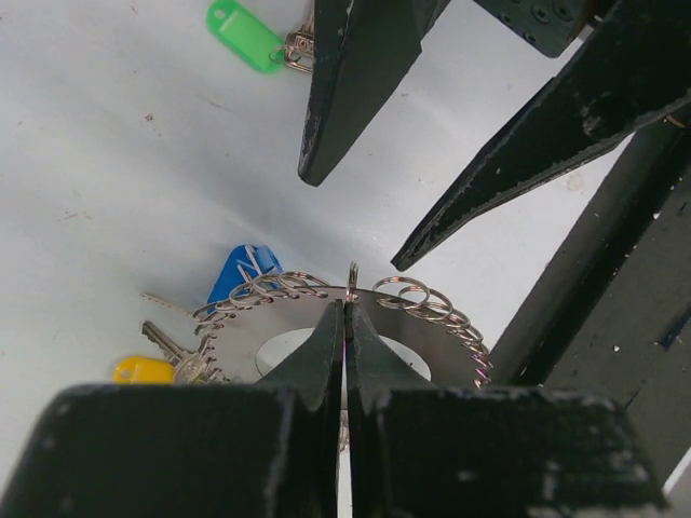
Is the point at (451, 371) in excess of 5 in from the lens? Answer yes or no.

Yes.

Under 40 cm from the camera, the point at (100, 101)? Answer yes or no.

Yes.

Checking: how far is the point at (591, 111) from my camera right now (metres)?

~0.076 m.

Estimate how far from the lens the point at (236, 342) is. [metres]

~0.197 m.

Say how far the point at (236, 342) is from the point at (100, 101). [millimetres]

~154 mm.

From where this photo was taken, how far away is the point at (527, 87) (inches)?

~10.0 in.

